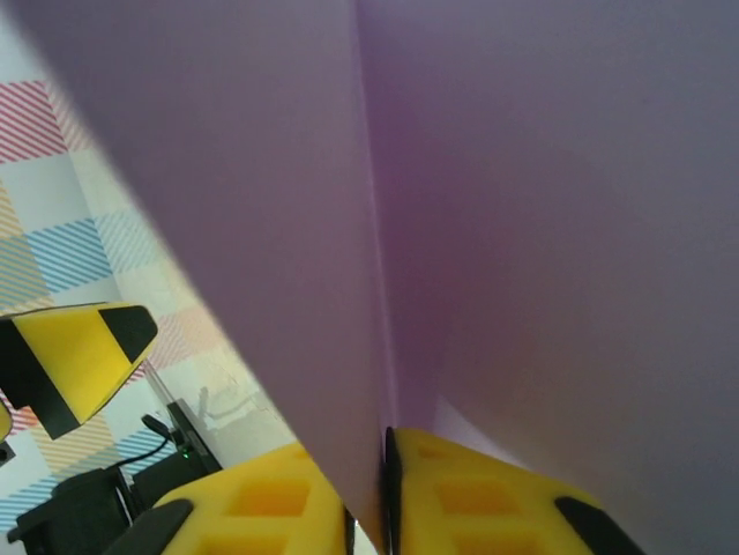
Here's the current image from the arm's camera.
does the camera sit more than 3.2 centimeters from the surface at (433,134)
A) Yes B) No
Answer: A
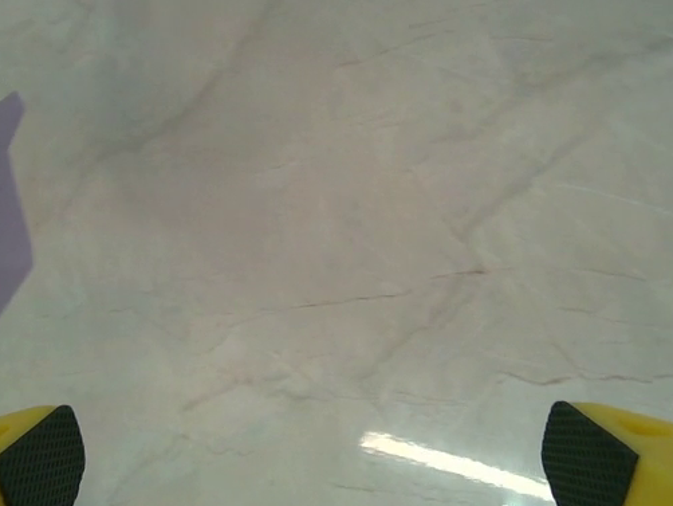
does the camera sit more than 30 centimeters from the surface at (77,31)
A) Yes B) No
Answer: A
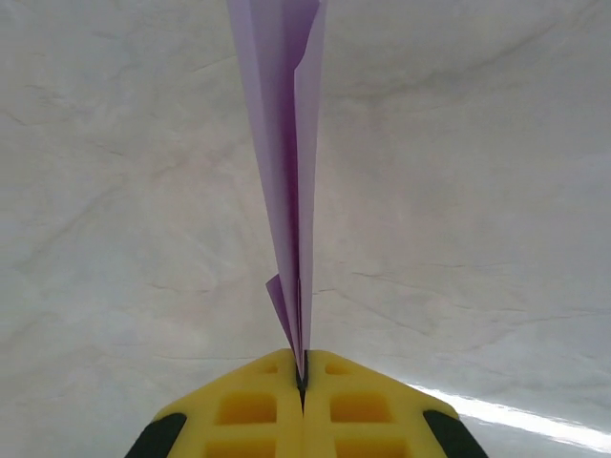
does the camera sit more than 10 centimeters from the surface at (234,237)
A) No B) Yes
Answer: B
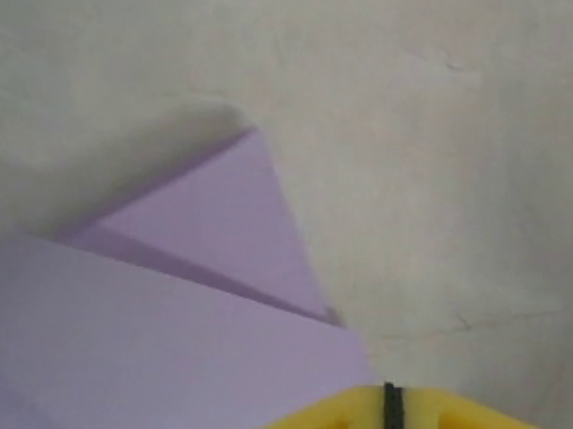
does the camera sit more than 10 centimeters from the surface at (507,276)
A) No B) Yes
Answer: B
